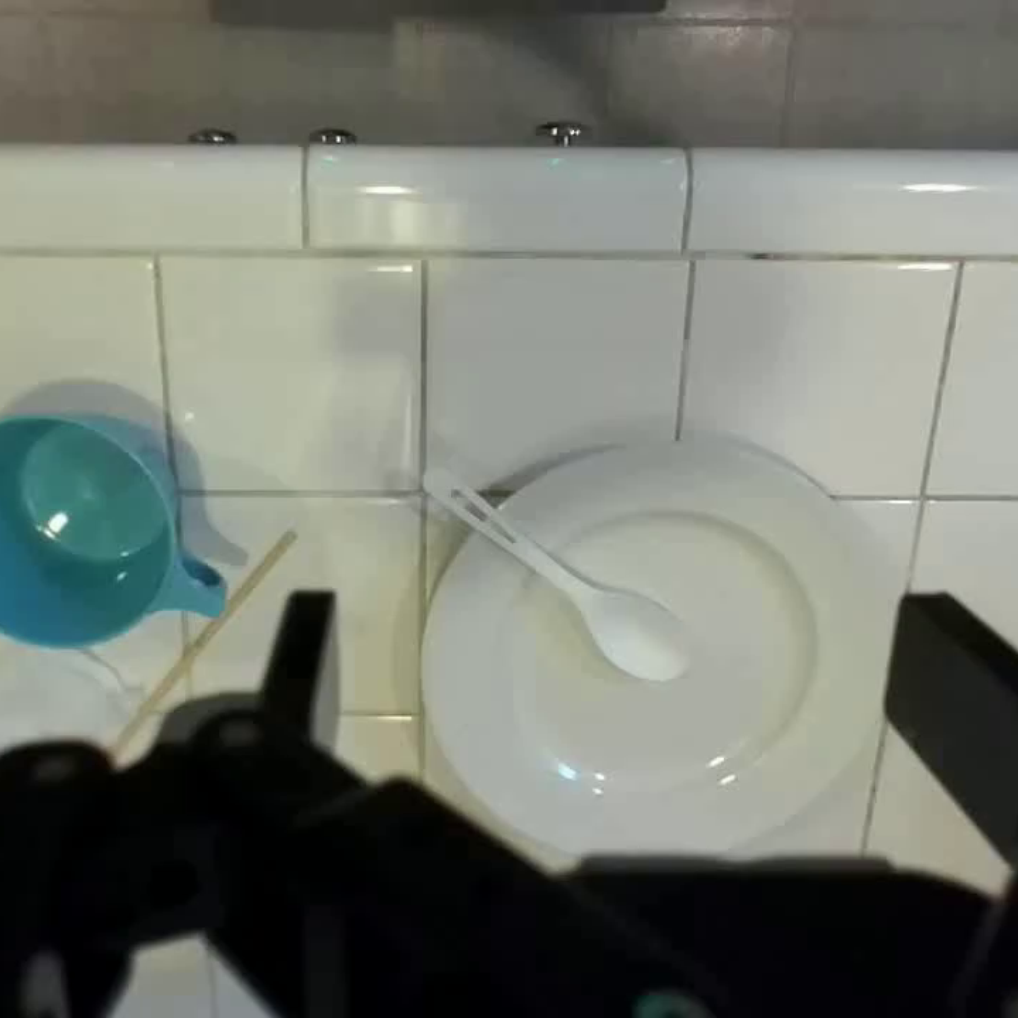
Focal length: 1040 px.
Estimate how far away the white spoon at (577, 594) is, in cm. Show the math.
Physical span: about 14.1 cm
Opposite edges: (437, 501), (686, 667)
Span in pixels = sqrt((686 - 437)^2 + (667 - 501)^2) = 299 px
Depth = focal length * physical span / span in pixels = 1040 * 14.1 / 299 = 49.0 cm
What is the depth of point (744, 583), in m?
0.472
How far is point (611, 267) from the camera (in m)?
0.431
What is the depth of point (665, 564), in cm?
46.9
